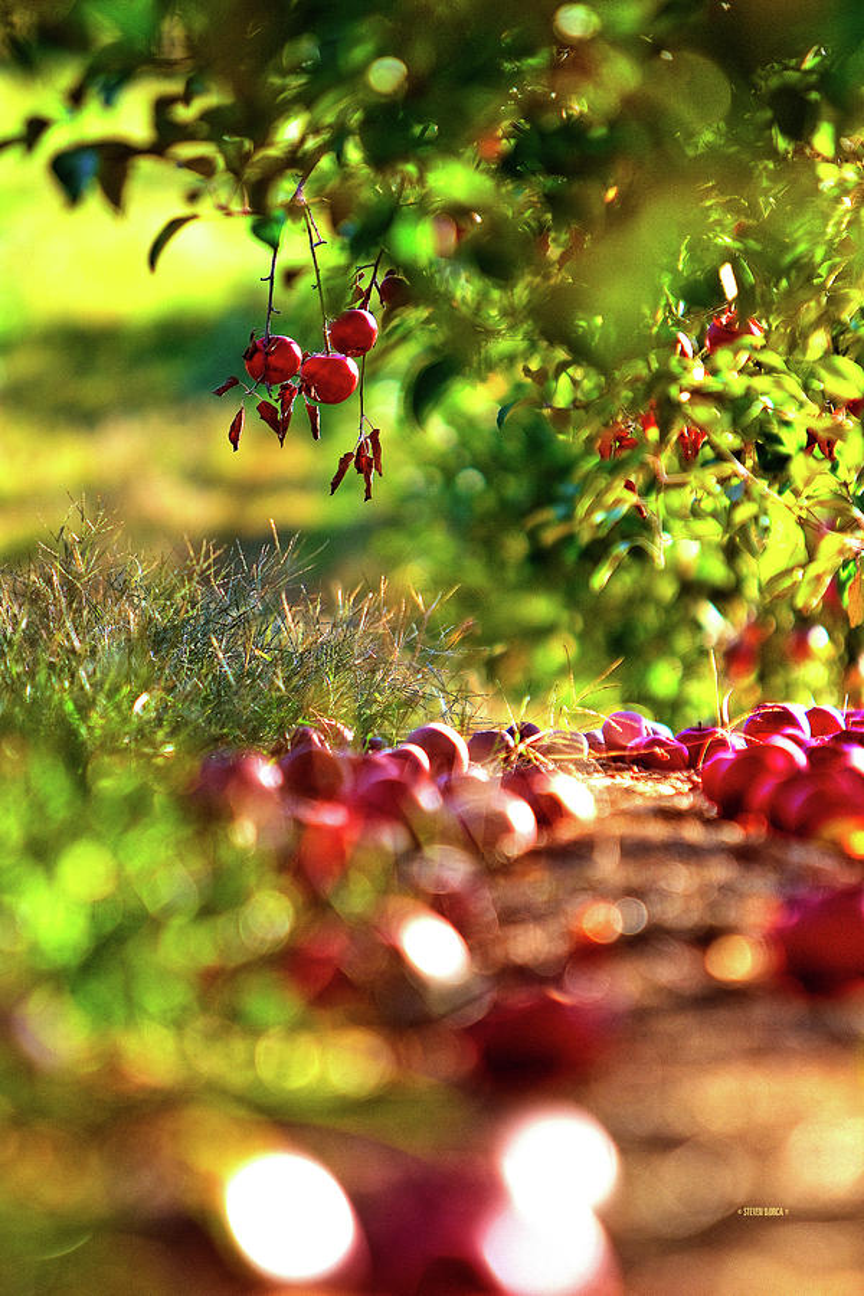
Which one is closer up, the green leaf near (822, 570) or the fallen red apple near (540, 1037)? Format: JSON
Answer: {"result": "fallen red apple"}
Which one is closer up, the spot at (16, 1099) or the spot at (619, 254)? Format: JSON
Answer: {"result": "spot at (16, 1099)"}
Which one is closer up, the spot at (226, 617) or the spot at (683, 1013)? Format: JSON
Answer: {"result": "spot at (683, 1013)"}
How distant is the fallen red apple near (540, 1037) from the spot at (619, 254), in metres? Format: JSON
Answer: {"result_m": 0.66}
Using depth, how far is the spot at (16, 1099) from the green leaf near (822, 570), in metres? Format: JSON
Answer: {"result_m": 0.99}
